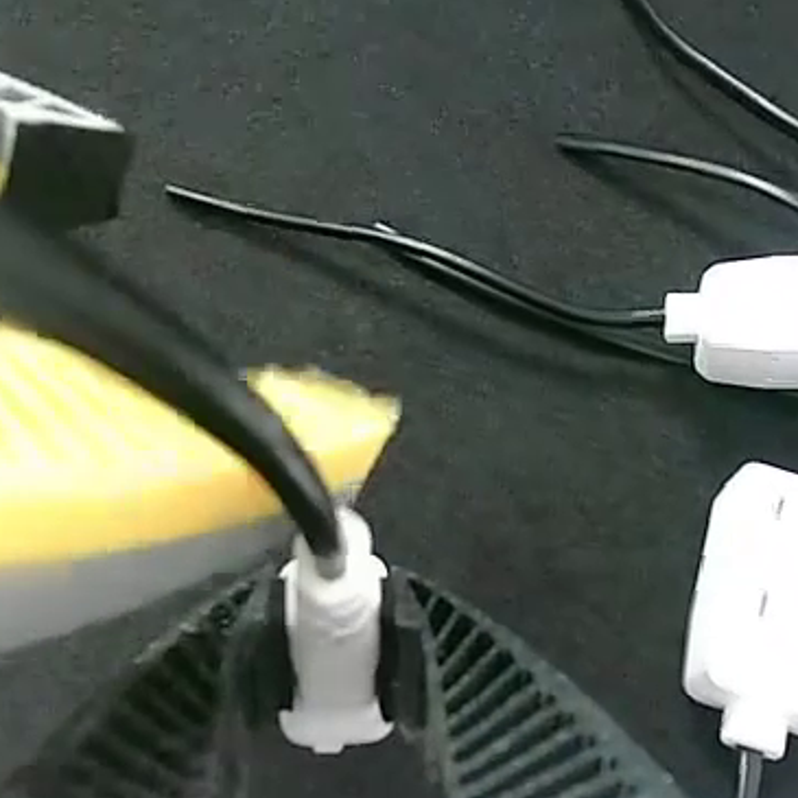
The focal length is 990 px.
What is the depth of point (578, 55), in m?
0.28
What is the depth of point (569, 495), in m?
0.22
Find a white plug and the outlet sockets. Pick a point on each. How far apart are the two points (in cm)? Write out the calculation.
White plug: pixel (329, 683), depth ≈ 12.5 cm
Outlet sockets: pixel (788, 595), depth ≈ 19.3 cm
Offset in the image plane ≈ 8.3 cm
Depth offset = 19.3 − 12.5 = 6.8 cm
Total distance = √(offset in the image plane² + depth offset²) = √(8.3² + 6.8²) = 10.7 cm
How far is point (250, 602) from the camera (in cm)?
12.5
